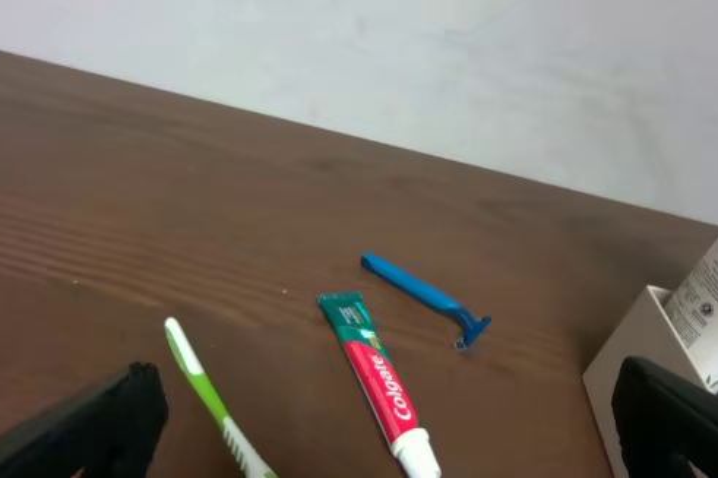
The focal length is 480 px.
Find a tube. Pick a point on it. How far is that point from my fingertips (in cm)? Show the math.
Where the fingertips would meet: pixel (373, 384), depth ≈ 9.5 cm
Tube: pixel (342, 304), depth ≈ 33.5 cm
Forward = object depth − fingertip depth = 33.5 − 9.5 = 24.0 cm
Right of the fingertips ≈ -2.4 cm
Down from the fingertips ≈ 2.9 cm
Distance = √(forward² + right² + down²) = √(24.0² + (-2.4)² + 2.9²) = 24.3 cm
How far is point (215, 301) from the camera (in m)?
0.32
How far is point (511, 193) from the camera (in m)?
0.59
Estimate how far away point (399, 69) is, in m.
0.57
